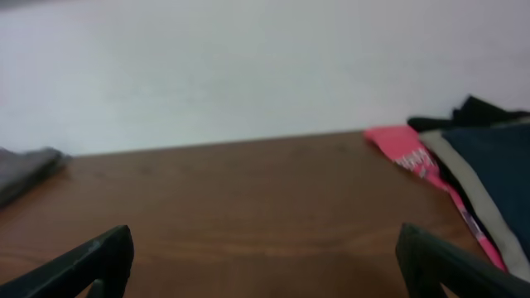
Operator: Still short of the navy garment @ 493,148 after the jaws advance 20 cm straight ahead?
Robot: yes
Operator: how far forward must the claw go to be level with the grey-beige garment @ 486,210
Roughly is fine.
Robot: approximately 7 in
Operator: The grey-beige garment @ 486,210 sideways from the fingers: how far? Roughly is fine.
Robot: 10 in to the right
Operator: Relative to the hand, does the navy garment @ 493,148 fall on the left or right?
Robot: right
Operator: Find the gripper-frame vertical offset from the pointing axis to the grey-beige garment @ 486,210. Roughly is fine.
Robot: 5 in down
